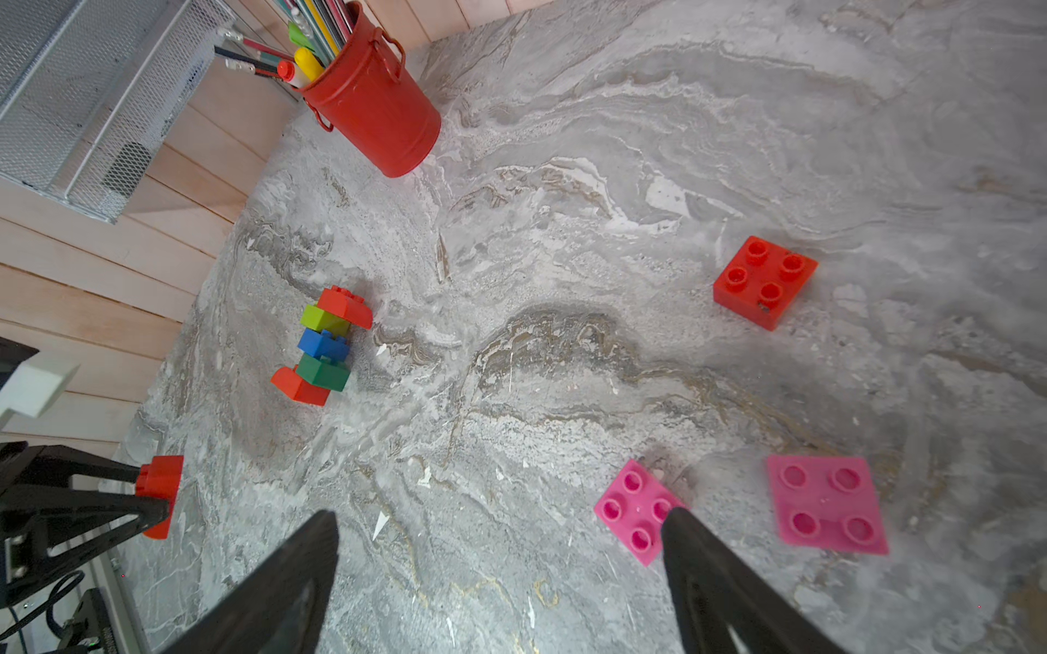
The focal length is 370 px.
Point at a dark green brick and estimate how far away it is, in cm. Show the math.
Pixel: (329, 375)
Endpoints: (297, 366), (347, 379)
Size in pixels = √((347 − 297)² + (379 − 366)²) = 52 px
True size ≈ 4.5 cm
Distance = focal length × true size ÷ size in pixels = 370 × 4.5 ÷ 52 = 32.0 cm
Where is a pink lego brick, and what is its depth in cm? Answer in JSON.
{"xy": [826, 505], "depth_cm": 14.5}
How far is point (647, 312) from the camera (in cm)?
22.6
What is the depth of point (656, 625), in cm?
17.4
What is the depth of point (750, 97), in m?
0.238
